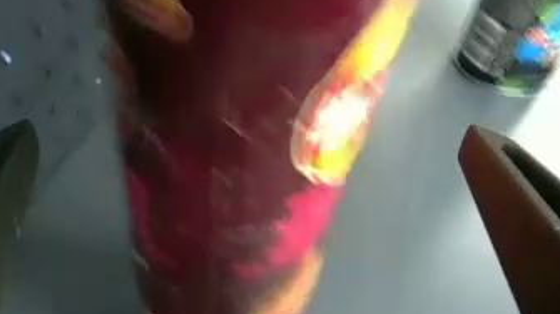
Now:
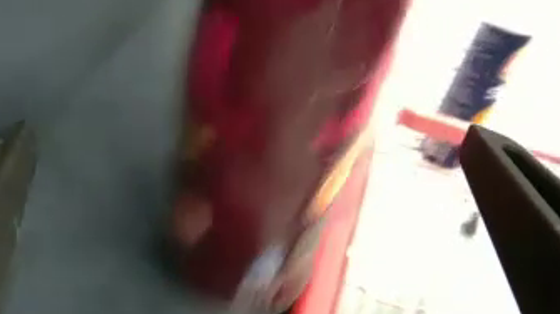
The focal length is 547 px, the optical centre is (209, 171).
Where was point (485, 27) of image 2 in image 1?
out of view
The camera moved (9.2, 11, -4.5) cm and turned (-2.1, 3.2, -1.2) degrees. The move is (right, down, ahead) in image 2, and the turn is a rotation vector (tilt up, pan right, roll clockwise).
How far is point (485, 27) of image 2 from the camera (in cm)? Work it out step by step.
Match in image 1: out of view, so can't triangulate
Depth by eye ~ 58.7 cm
